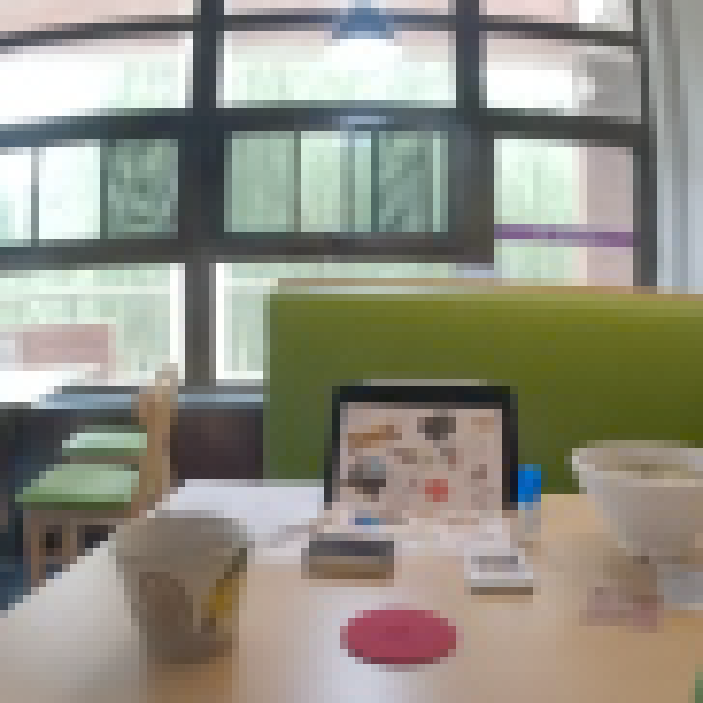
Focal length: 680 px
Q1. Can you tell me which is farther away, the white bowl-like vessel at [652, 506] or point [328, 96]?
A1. point [328, 96]

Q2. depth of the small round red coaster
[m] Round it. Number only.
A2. 0.5

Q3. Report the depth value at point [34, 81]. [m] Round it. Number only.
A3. 3.1

